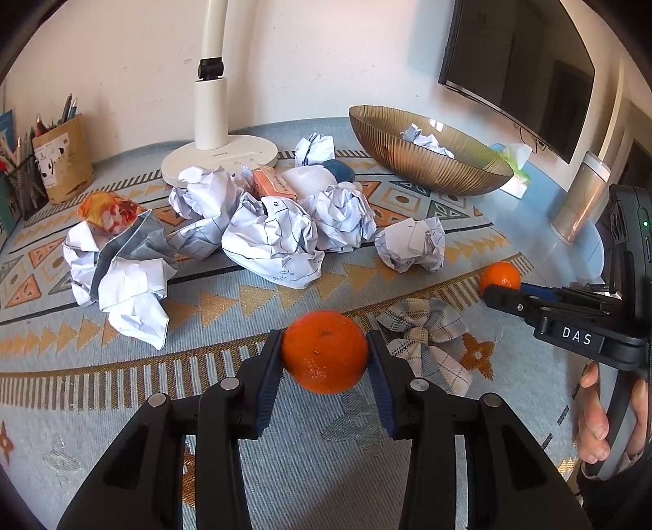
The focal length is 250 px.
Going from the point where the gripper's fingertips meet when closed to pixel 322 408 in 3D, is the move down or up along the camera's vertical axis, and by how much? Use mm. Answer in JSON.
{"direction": "down", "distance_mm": 37}

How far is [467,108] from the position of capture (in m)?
0.442

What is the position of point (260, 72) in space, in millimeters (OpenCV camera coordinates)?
(-98, -310, 290)

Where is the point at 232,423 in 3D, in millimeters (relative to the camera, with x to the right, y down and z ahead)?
(-27, 46, 62)

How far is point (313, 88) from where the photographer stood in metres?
0.340

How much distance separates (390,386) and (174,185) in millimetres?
281

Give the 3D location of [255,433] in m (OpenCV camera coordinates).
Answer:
(-0.021, 0.050, 0.064)

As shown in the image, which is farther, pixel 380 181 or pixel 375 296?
pixel 380 181

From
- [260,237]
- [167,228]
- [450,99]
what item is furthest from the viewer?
[450,99]

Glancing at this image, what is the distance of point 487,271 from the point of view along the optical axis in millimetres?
179

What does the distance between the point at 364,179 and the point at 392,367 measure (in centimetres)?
26.4

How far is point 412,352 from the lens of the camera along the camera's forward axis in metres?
0.132

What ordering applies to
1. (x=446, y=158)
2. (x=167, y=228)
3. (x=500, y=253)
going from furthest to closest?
1. (x=500, y=253)
2. (x=446, y=158)
3. (x=167, y=228)

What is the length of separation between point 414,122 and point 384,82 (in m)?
0.098

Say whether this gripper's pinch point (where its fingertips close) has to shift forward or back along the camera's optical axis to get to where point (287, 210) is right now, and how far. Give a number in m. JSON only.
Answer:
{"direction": "forward", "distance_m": 0.019}

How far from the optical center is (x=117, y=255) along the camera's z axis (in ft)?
0.344

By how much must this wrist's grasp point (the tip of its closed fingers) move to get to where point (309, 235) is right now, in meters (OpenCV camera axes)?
(-0.008, -0.057, 0.023)

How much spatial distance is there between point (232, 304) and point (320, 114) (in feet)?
1.245

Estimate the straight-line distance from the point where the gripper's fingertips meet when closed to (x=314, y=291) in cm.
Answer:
4.6

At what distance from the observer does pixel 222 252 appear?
0.184 meters

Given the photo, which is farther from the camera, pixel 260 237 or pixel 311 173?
pixel 311 173

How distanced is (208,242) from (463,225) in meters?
0.277

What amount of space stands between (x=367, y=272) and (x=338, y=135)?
0.323 metres

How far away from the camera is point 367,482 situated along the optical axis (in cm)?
9.2

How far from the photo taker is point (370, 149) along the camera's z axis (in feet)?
0.980

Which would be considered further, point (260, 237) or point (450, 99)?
point (450, 99)

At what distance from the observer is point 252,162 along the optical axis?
264 mm
